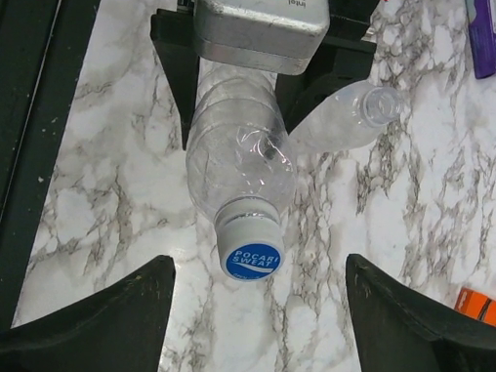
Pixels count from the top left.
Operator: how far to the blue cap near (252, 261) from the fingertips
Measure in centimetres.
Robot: 2.2 cm
